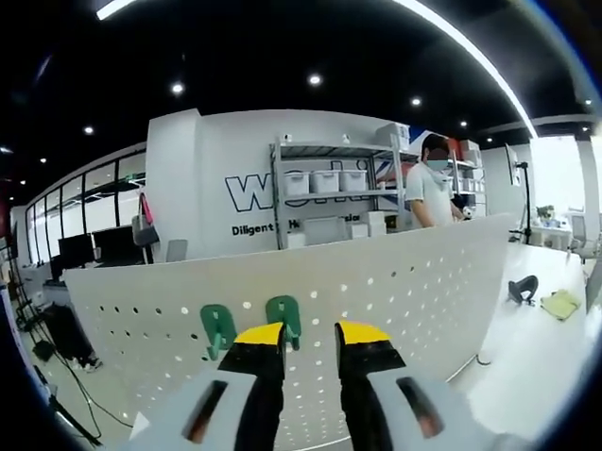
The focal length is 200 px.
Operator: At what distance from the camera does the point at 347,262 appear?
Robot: 6.0 inches.
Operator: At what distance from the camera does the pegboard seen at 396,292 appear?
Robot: 6.7 inches.
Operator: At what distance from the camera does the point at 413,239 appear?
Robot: 6.6 inches.
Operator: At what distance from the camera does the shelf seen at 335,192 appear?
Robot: 83.0 inches.
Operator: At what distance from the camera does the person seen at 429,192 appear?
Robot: 50.4 inches.
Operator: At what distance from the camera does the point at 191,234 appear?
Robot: 82.2 inches.
